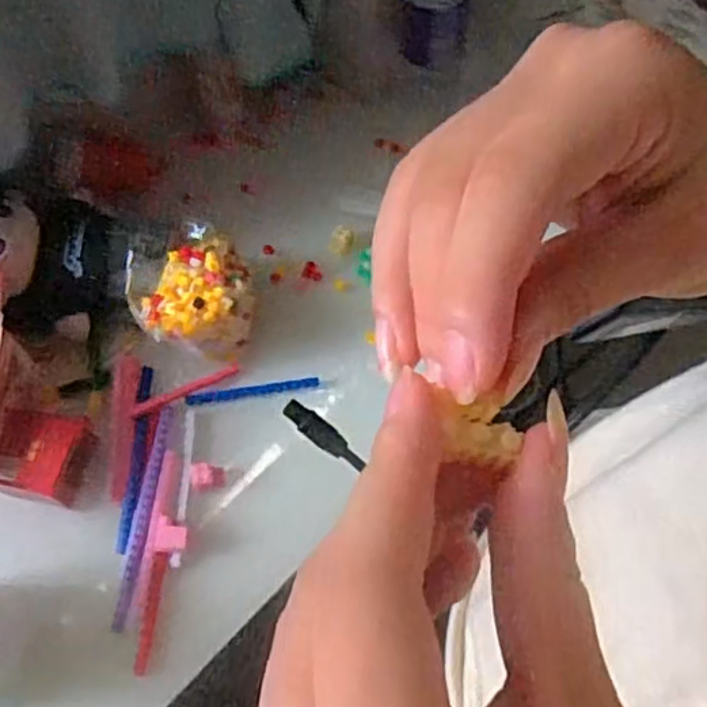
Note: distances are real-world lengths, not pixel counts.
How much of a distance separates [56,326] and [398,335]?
459 mm

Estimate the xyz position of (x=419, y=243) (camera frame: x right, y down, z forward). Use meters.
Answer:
(0.015, -0.026, 0.169)

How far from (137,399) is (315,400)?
0.134 m

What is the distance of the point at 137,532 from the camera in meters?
0.546

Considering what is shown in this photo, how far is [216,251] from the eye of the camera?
0.576 m

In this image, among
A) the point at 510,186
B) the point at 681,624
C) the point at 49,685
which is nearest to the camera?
the point at 510,186

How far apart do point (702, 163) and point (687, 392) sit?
0.120 metres

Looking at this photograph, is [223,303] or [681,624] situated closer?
[681,624]

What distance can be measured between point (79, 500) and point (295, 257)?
0.821 ft

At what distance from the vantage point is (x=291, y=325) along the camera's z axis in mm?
620

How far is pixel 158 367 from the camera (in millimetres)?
592

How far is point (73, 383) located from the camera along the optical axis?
56.6 cm

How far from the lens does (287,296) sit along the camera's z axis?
24.59 inches

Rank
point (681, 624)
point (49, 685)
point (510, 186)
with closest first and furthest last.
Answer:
1. point (510, 186)
2. point (681, 624)
3. point (49, 685)

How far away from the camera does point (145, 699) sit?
549 millimetres

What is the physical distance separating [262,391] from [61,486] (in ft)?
0.510

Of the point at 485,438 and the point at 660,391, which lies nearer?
the point at 485,438

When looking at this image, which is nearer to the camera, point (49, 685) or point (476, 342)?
point (476, 342)

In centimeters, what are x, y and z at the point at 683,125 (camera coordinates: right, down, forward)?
(7.1, -5.0, 16.0)

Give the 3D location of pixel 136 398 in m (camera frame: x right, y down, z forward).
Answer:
(-0.164, 0.030, 0.578)

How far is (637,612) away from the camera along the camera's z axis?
0.915ft

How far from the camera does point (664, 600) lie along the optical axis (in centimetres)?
27.1

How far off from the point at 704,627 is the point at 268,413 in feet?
1.253
